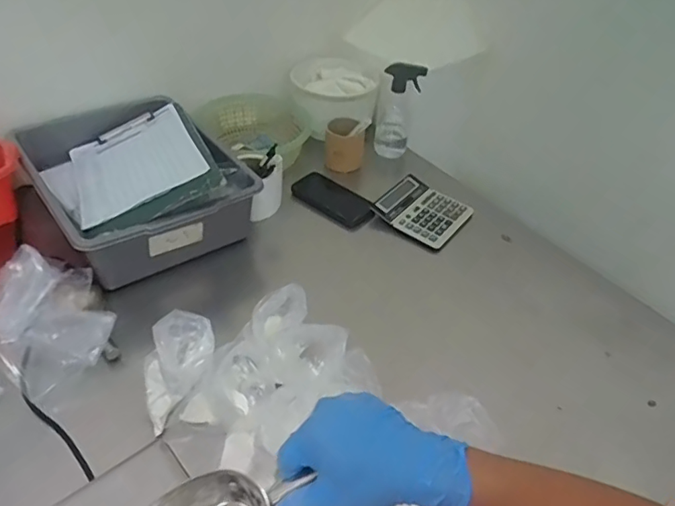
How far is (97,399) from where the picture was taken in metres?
0.729

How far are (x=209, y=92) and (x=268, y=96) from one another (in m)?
0.146

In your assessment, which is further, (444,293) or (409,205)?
(409,205)

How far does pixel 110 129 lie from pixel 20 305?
46.6 cm

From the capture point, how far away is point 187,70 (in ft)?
4.071

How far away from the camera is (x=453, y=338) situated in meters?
0.850

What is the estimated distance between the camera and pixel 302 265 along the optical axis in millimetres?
1037

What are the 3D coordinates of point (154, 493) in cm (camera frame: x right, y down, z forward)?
(-18.3, 24.1, 52.8)

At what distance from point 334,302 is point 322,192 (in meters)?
0.235

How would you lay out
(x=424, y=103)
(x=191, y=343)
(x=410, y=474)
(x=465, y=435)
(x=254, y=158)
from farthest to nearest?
(x=424, y=103)
(x=254, y=158)
(x=191, y=343)
(x=465, y=435)
(x=410, y=474)

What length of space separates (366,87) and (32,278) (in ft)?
2.717

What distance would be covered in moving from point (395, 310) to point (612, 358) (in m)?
0.350

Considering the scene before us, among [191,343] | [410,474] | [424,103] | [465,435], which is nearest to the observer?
[410,474]

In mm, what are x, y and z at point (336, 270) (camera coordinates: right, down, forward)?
(-1, 33, 1011)

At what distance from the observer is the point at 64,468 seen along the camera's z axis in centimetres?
69.3

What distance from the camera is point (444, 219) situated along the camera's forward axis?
1.029 meters

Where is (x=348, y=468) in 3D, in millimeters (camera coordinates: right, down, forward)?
(9, 163, 398)

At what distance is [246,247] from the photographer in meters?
0.984

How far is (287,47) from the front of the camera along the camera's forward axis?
1.294 meters

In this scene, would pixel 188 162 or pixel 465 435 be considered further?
pixel 188 162

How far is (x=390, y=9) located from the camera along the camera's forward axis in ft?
4.496

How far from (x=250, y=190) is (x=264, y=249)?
0.165 m

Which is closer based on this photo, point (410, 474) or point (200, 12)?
point (410, 474)
